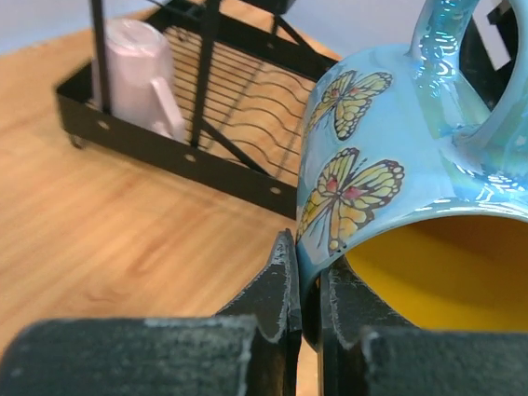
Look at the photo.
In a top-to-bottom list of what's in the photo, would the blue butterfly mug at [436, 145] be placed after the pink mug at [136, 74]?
yes
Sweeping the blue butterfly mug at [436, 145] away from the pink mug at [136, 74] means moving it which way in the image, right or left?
right
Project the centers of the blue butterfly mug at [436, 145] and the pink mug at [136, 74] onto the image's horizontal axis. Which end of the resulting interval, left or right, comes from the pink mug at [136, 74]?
left
